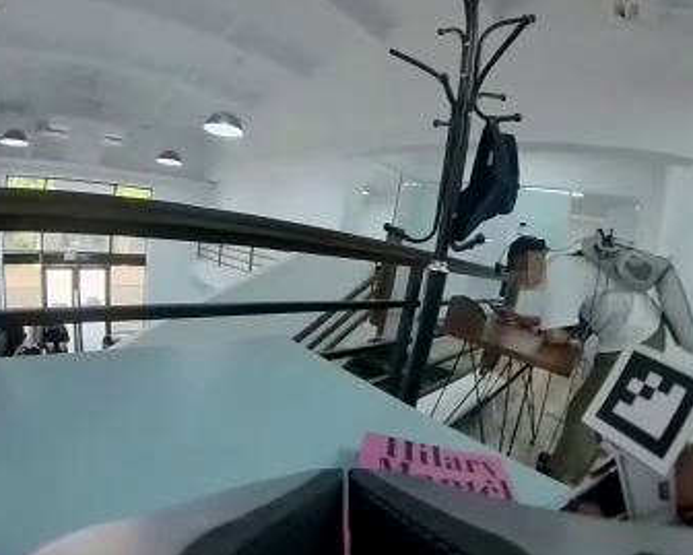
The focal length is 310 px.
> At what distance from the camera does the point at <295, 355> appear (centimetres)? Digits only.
61.0
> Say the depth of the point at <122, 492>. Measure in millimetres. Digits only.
200
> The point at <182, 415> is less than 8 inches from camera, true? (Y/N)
N
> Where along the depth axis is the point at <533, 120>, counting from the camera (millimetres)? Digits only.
2421
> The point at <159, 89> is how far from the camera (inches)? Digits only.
169.5
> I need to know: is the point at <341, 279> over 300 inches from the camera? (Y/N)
N
